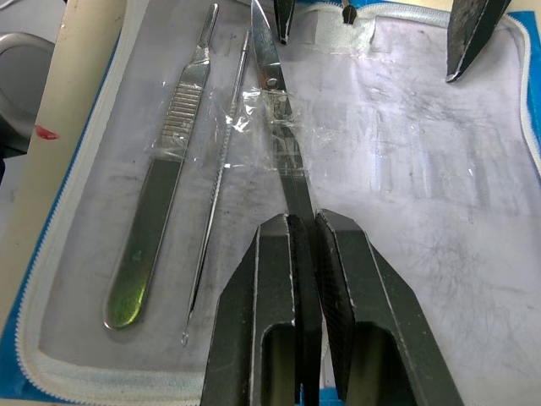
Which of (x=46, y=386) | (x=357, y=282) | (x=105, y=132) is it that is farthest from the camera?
(x=105, y=132)

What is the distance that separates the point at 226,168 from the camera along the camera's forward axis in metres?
0.119

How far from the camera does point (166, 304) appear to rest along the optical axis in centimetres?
10.2

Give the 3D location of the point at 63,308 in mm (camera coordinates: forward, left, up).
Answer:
(100, 63, -33)

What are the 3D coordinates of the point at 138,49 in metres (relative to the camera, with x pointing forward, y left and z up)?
(0.137, 0.055, 0.063)

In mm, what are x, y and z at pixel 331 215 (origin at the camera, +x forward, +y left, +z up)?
(90, -17, -4)

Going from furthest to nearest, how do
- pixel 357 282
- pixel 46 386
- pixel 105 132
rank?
pixel 105 132 → pixel 46 386 → pixel 357 282

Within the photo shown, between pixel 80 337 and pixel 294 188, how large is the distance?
0.264ft

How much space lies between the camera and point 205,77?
0.134 meters

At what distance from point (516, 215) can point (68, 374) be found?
16.4 centimetres

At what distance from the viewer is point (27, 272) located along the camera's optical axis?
10.4 cm

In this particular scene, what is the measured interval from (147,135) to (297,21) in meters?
0.085

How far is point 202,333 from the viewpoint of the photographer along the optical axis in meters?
0.099

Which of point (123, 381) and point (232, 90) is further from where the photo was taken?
point (232, 90)

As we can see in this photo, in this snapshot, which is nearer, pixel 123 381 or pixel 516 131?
pixel 123 381

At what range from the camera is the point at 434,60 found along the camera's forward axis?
0.151 metres

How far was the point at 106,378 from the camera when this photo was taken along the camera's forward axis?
0.095 meters

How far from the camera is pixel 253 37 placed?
0.456ft

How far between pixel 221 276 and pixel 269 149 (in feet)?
0.157

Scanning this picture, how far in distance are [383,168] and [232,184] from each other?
58mm

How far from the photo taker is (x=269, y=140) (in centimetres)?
12.2

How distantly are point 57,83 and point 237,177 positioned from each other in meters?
0.085
